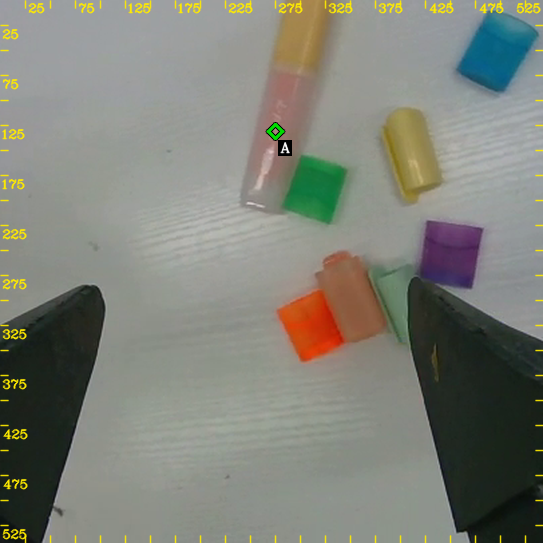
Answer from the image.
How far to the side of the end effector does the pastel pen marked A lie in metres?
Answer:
right: 0.008 m
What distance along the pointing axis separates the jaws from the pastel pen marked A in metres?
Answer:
about 0.131 m
